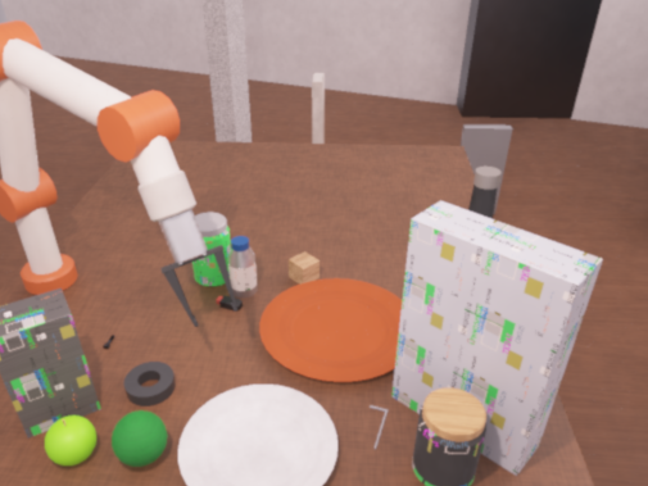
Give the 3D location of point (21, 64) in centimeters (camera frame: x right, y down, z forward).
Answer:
(-39.5, -23.3, 72.0)

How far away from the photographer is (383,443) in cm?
71.6

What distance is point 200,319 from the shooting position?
0.921 meters

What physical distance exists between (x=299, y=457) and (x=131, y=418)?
0.212 meters

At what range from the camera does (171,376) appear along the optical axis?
0.784 metres

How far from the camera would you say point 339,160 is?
1.478 m

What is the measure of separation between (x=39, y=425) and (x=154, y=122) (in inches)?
16.63

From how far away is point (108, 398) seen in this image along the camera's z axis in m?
0.771

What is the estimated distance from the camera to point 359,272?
104.3 cm

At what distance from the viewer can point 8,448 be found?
2.282ft

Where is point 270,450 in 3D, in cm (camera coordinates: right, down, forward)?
(-6.8, 26.3, 69.7)

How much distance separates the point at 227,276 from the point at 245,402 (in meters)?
0.174

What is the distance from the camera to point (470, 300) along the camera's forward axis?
622 mm

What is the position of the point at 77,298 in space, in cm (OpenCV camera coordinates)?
(-43.6, 9.7, 96.7)

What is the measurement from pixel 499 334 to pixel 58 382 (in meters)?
0.543

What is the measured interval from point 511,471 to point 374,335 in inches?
11.23

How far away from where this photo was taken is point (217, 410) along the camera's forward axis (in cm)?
73.8

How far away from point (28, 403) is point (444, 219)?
0.560 metres
